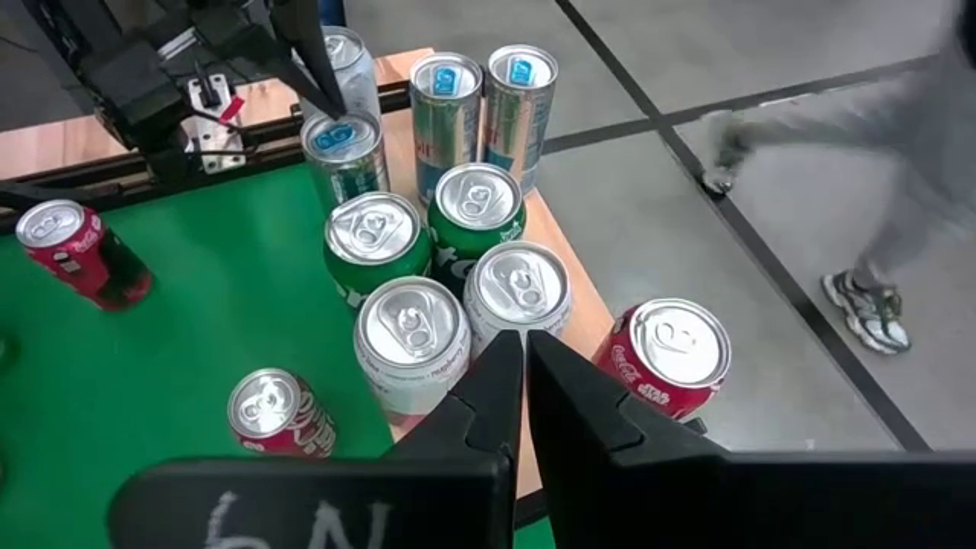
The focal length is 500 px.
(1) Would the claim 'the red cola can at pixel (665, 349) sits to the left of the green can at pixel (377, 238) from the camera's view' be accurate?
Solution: No
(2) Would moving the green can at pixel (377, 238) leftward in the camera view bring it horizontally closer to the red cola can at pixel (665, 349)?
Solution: No
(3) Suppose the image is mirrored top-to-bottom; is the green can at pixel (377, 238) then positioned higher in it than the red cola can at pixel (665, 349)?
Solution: No
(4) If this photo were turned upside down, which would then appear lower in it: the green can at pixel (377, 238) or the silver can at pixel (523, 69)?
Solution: The silver can
